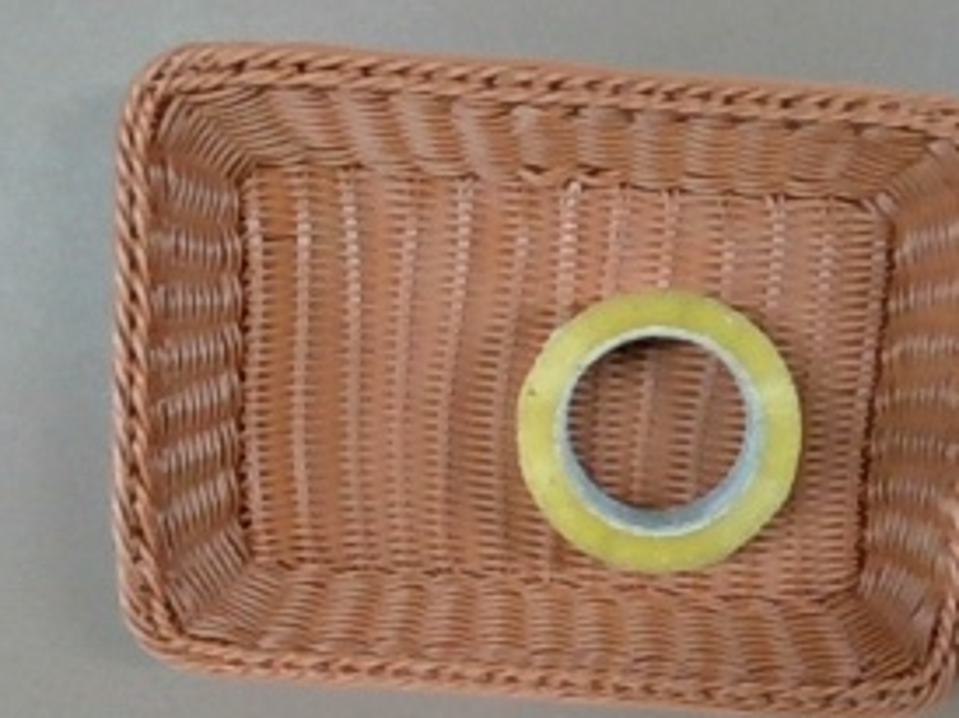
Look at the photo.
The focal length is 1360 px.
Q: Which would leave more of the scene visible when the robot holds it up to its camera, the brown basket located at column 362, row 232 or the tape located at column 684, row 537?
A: the tape
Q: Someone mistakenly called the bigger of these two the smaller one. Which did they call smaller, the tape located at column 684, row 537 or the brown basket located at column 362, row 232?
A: the brown basket
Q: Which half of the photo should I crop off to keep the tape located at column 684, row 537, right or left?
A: left
